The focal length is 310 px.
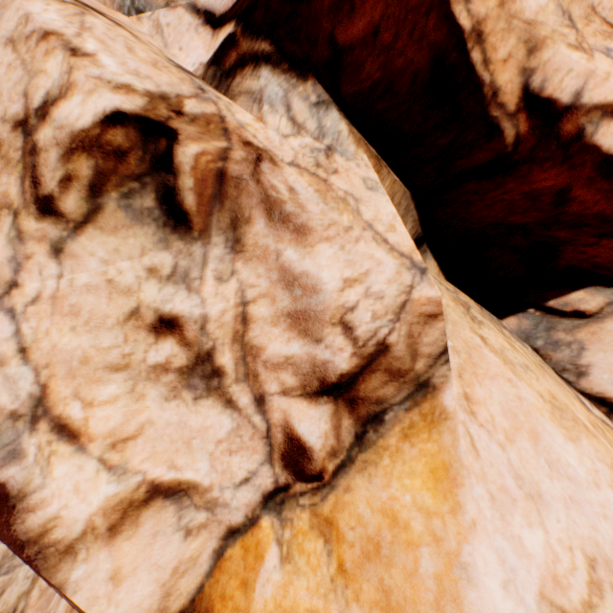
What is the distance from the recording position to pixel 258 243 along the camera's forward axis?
409cm

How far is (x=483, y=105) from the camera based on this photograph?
4.73 m

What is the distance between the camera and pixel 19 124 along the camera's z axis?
3678mm

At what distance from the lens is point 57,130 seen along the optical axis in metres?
3.56

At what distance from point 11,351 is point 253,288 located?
3.18 meters

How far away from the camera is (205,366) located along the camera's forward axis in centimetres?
418

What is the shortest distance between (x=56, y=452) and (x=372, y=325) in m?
4.35

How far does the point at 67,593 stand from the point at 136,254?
4.18 metres

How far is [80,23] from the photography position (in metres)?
3.97

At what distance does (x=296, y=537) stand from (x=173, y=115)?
18.7 ft

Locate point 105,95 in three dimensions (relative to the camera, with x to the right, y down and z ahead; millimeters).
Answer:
(-2257, -2375, 3447)

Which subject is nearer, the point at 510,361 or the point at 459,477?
the point at 459,477

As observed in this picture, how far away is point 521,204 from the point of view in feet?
18.6

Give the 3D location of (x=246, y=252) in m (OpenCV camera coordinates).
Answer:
(-0.80, -0.72, 4.09)

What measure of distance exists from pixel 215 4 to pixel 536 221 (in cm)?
721

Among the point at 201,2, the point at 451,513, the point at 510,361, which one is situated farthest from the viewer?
the point at 201,2

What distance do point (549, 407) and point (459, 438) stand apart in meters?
1.95

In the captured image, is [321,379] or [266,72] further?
[266,72]

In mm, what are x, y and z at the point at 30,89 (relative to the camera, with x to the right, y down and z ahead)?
(-3284, -2578, 3643)

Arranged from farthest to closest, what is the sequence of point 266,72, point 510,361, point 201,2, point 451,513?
point 201,2
point 510,361
point 266,72
point 451,513

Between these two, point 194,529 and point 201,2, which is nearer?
point 194,529

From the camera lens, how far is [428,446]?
4094 millimetres

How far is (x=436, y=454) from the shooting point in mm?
4078
